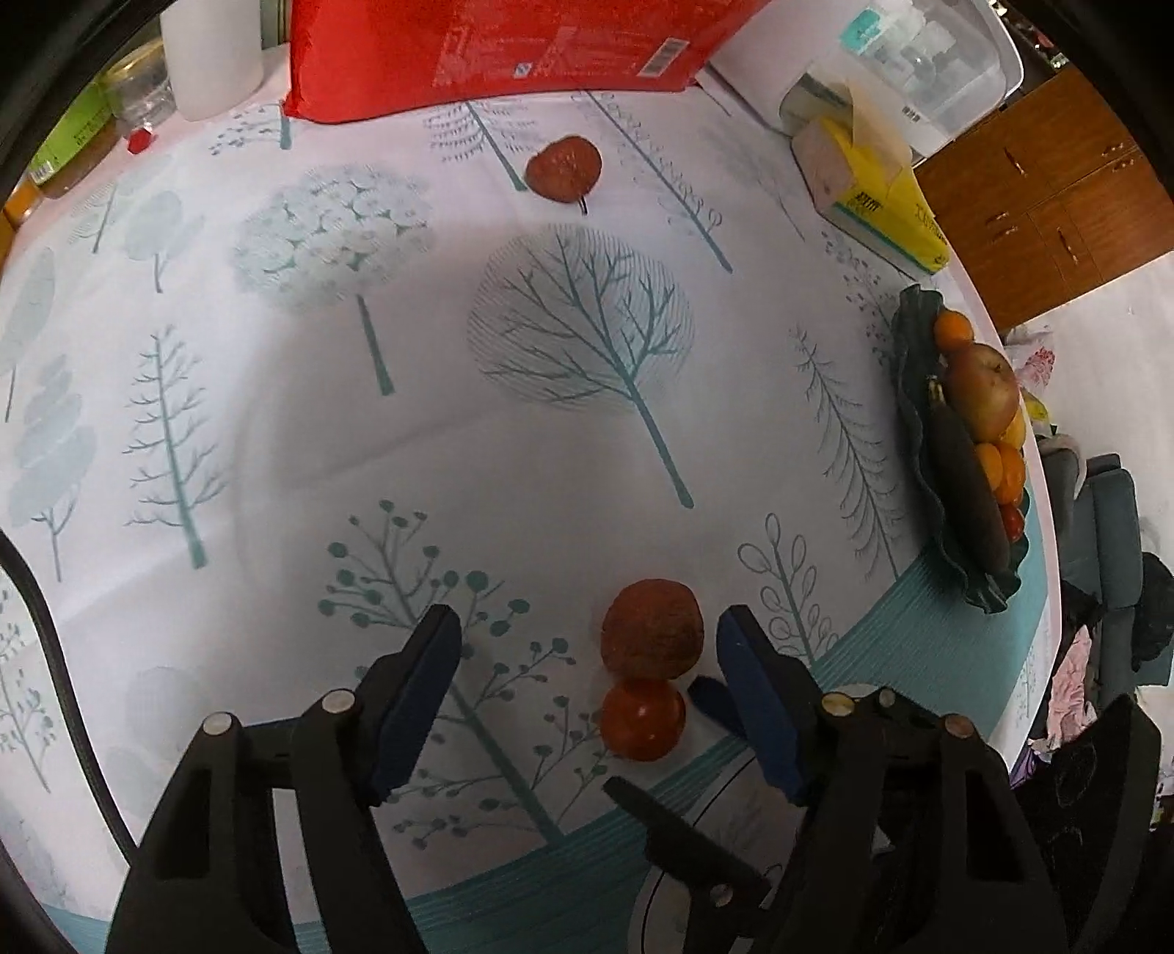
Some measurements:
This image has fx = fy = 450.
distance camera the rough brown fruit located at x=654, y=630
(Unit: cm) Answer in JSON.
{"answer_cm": 12.3}
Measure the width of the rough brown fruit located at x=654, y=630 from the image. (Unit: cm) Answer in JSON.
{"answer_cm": 3.0}
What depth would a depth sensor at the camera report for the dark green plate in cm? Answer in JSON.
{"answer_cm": 22.6}
